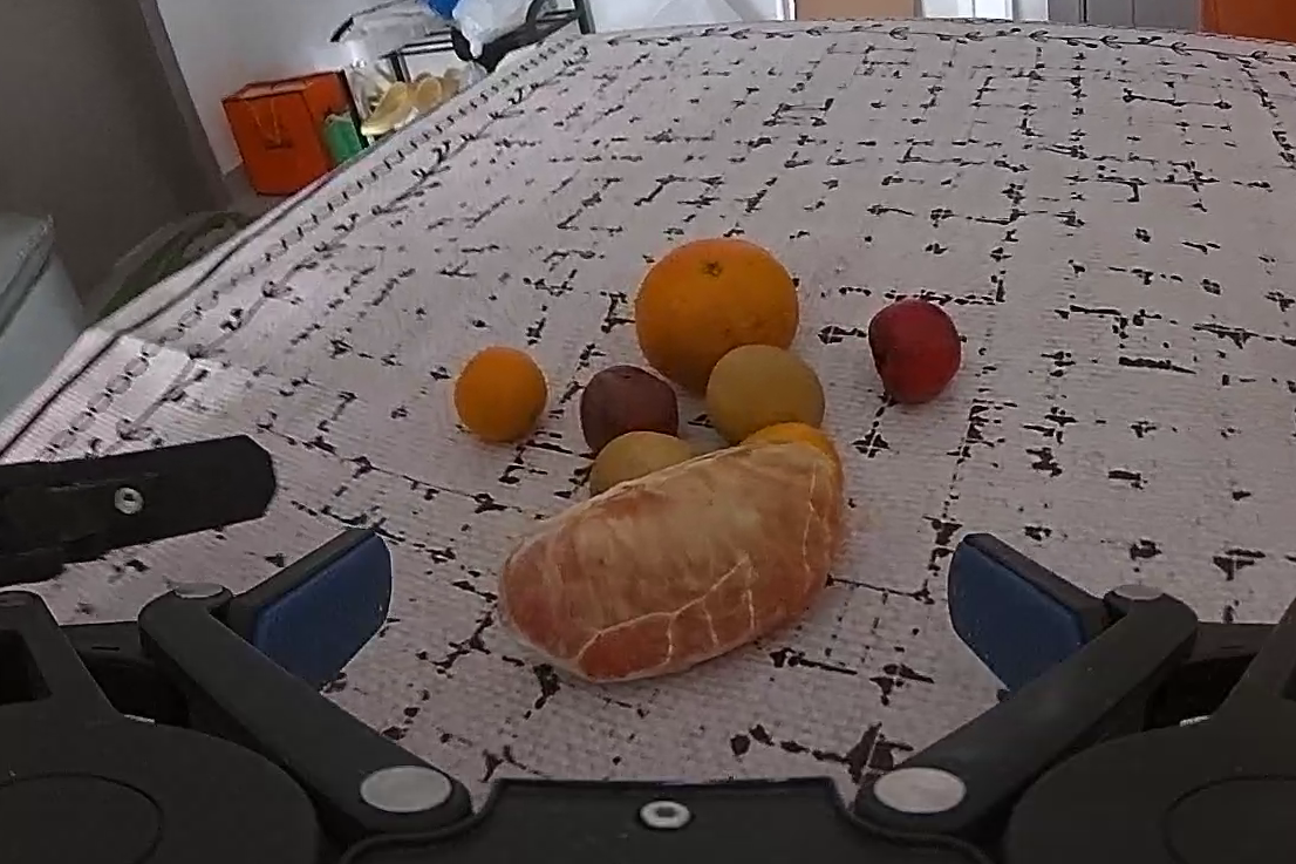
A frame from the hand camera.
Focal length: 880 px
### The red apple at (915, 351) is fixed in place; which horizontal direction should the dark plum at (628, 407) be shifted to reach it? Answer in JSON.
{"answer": "right"}

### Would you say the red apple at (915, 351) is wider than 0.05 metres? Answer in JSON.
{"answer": false}

